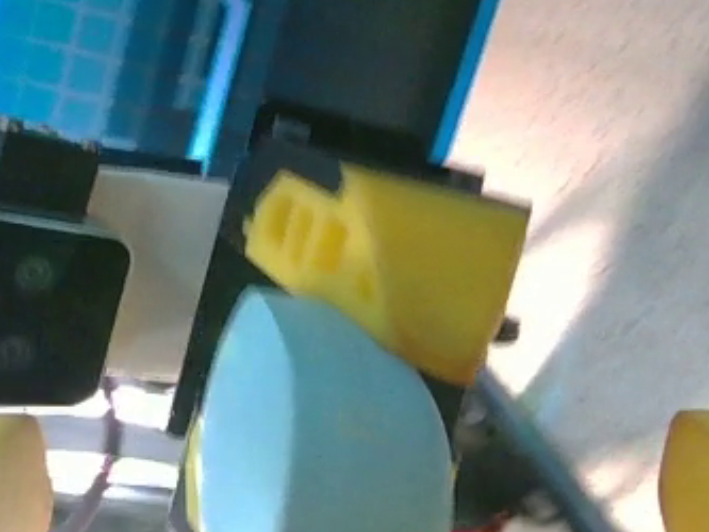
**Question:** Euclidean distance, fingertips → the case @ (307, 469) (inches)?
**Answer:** 0.4

